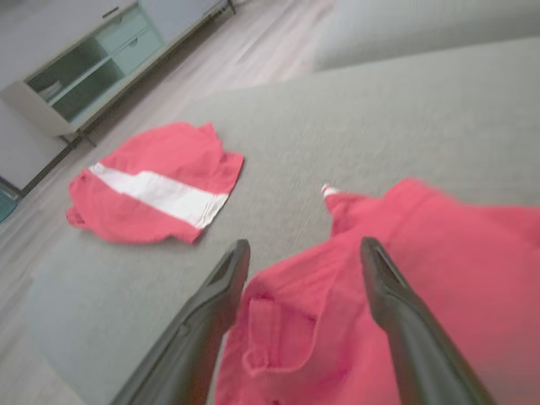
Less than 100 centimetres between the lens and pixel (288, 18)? no
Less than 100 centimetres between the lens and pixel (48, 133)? no
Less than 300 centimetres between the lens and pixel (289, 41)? yes
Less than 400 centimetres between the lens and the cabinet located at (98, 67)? yes
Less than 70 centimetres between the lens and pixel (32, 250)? no
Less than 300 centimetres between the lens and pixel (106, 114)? yes
